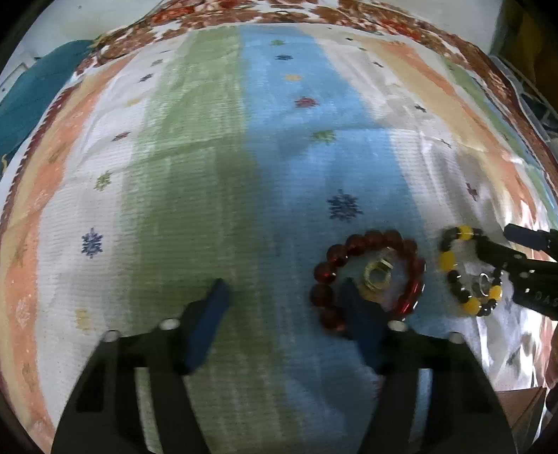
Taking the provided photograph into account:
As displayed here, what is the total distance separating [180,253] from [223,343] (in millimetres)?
58

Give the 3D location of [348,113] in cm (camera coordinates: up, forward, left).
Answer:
(10.6, 17.5, -6.5)

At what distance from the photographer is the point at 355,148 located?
154 mm

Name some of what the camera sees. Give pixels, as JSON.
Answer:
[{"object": "small silver ring", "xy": [484, 281]}, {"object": "red bead bracelet", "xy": [368, 240]}]

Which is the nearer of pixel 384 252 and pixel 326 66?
pixel 384 252

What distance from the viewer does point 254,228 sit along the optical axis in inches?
5.09

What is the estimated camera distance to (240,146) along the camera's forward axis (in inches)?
6.09

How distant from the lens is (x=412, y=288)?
112mm

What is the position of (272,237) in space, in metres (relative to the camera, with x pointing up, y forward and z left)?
(-0.006, 0.128, 0.004)

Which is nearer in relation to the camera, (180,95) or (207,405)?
(207,405)

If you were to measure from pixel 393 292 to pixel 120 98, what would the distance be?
1.170 feet

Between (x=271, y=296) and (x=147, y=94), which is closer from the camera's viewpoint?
(x=271, y=296)

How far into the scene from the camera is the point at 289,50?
23.5 cm

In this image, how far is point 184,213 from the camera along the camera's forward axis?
13.2cm

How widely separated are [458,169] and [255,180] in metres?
0.191

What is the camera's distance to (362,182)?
0.144 metres

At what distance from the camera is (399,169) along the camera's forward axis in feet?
0.490

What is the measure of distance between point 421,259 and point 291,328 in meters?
0.094
